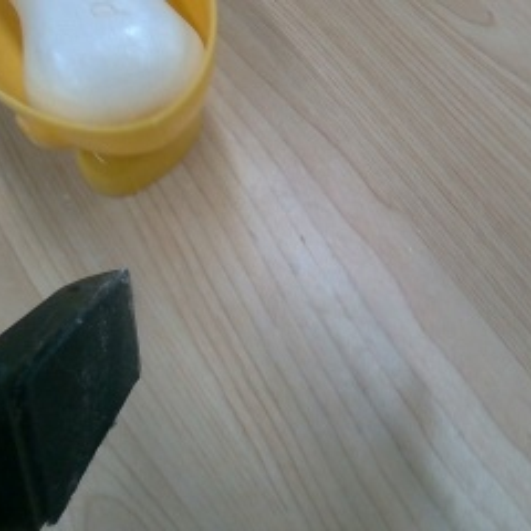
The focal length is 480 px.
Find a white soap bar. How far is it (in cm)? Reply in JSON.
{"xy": [113, 49], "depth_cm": 12.6}
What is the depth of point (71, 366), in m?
0.071
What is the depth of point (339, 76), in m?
0.195
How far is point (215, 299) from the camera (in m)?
0.159
